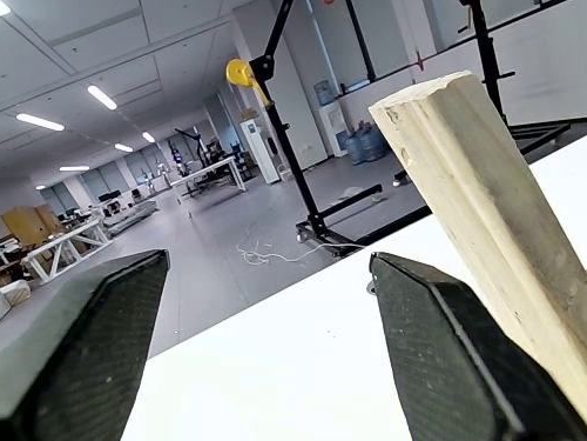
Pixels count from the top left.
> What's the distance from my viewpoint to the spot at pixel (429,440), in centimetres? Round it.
7cm.
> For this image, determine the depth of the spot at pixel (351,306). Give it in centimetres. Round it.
45cm.
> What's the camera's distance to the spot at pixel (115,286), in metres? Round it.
0.07m.
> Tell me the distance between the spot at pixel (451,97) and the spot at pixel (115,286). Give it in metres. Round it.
0.10m.
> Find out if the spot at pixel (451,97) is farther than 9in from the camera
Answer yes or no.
No.
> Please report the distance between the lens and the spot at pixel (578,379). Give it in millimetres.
130mm.
